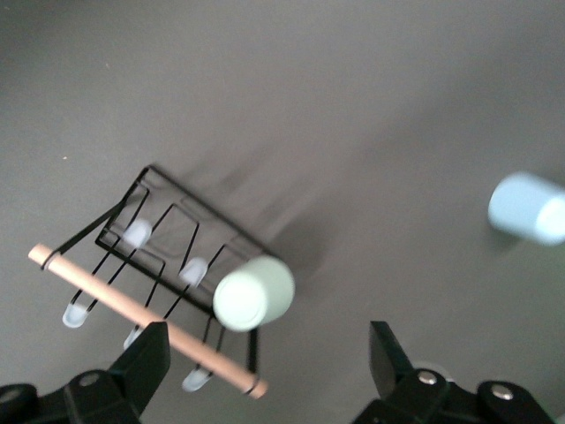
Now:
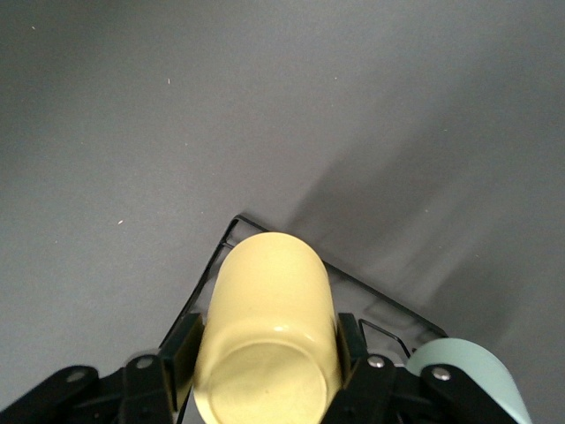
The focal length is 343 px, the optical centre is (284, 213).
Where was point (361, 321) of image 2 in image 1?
[224, 248]
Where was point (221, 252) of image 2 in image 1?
[135, 188]
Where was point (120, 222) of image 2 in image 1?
[64, 157]
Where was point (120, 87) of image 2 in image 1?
[71, 63]
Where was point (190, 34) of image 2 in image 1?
[125, 34]
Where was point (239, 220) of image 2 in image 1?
[150, 168]
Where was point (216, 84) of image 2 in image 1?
[141, 72]
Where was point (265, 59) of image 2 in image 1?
[177, 61]
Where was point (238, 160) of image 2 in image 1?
[153, 127]
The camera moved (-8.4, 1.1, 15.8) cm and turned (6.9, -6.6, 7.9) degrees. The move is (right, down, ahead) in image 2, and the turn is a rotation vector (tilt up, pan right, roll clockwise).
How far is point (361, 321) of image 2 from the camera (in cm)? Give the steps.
In image 1: (224, 248)
Lens distortion: small
With the camera's turn undone = (224, 248) rotated by (-6.9, 6.6, -7.9) degrees = (271, 295)
Shift in x = 271 − 361 = -90 px
Pixels from centre = 271 − 284 = -13 px
Depth = (focal length × move right − pixels from centre × move ahead) / shift = (343 × (-8.4) − (-13) × 15.8) / (-90) = (-2881.2 − (-205.4)) / (-90) = -2675.8 / (-90) = 29.7 cm
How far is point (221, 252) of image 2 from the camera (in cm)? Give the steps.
In image 1: (135, 188)
Lens distortion: small
With the camera's turn undone = (135, 188) rotated by (-6.9, 6.6, -7.9) degrees = (180, 247)
Shift in x = 180 − 221 = -41 px
Pixels from centre = 180 − 284 = -104 px
Depth = (focal length × move right − pixels from centre × move ahead) / shift = (343 × (-8.4) − (-104) × 15.8) / (-41) = (-2881.2 − (-1643.2)) / (-41) = -1238 / (-41) = 30.2 cm
